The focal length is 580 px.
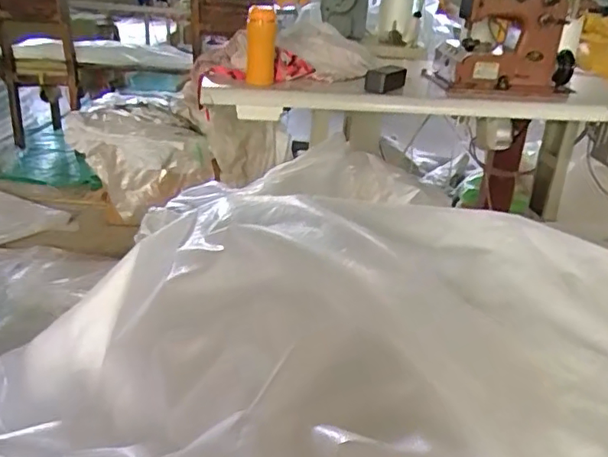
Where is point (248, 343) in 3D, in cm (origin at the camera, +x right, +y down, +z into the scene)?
(-4.8, 9.8, 49.8)

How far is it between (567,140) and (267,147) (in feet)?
2.931

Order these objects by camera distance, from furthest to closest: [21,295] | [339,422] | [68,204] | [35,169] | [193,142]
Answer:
[35,169], [68,204], [193,142], [21,295], [339,422]

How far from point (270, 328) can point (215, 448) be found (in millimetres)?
108

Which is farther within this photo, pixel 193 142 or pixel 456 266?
pixel 193 142

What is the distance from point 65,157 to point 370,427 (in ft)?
8.049

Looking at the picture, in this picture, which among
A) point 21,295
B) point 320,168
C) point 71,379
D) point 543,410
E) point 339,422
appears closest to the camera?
point 543,410

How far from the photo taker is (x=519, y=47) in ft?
4.396

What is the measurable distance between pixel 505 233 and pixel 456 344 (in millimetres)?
192

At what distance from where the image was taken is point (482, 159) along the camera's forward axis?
71.33 inches

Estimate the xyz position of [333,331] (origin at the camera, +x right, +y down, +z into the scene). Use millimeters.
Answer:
(23, 80, 460)

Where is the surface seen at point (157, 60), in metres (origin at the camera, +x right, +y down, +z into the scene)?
(-0.604, -0.693, 2.321)

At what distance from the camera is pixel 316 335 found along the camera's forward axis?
1.526 ft

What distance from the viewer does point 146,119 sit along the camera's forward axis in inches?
69.77

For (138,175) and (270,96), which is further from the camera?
(138,175)

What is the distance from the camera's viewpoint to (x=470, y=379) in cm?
39.0

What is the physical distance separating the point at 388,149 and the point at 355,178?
132.7cm

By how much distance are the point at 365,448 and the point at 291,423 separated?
0.225 feet

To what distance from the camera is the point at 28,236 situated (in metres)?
1.982

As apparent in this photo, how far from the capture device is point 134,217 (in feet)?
6.297

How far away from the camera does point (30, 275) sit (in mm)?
1665

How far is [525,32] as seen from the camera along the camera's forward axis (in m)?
1.330

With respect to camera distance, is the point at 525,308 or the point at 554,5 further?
the point at 554,5
